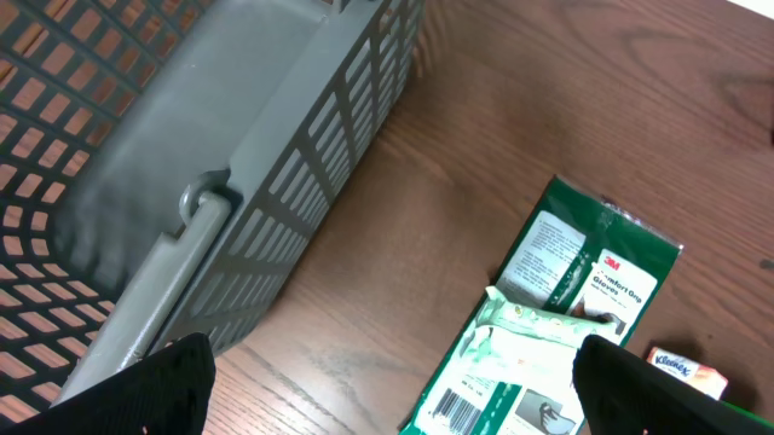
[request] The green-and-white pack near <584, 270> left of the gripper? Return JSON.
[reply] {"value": false}
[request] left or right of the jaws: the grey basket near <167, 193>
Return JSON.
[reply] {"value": "left"}
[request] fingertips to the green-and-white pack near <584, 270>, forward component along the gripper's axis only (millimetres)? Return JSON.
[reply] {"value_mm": 248}
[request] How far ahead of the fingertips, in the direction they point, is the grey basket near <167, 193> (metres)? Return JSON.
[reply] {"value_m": 0.294}
